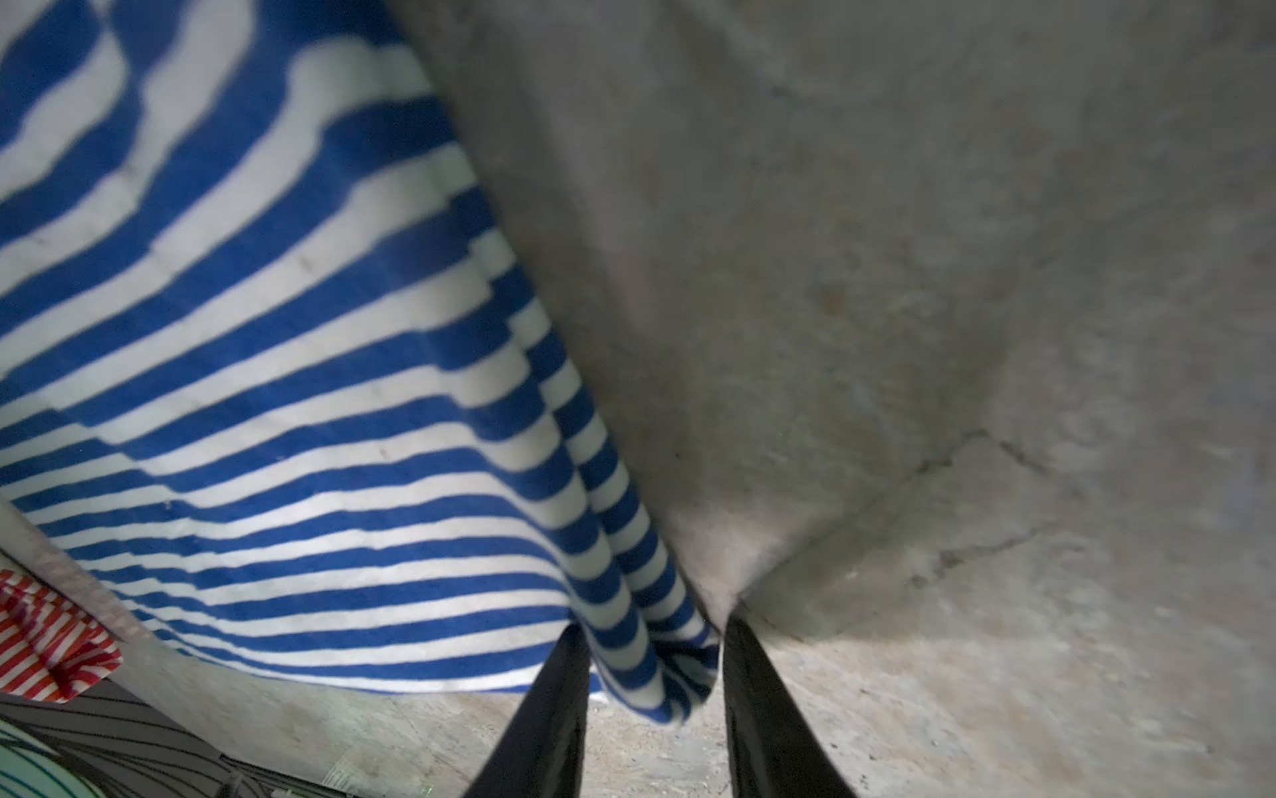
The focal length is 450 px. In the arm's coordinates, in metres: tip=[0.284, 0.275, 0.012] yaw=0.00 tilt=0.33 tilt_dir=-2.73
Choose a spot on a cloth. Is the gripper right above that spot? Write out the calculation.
Cloth: pixel (303, 433)
Going straight down, the gripper lands at: (649, 649)
Offset right in the image ~ -0.058 m
Offset up in the image ~ 0.047 m
Image right, in the arm's axes = (cos(yaw), sin(yaw)) = (cos(0.00), sin(0.00)) = (1.000, 0.000)
Image up, in the arm's axes = (-sin(yaw), cos(yaw)) = (0.000, 1.000)
Move = offset right * image right + offset up * image up = -0.058 * (1.000, 0.000) + 0.047 * (0.000, 1.000) = (-0.058, 0.047) m
Goal = tip + move = (0.284, 0.275) + (-0.058, 0.047) = (0.226, 0.322) m
Distance to move = sqrt((-0.058)**2 + 0.047**2) = 0.075 m
Lined up (within 0.02 m)? 0.075 >= 0.02, so no
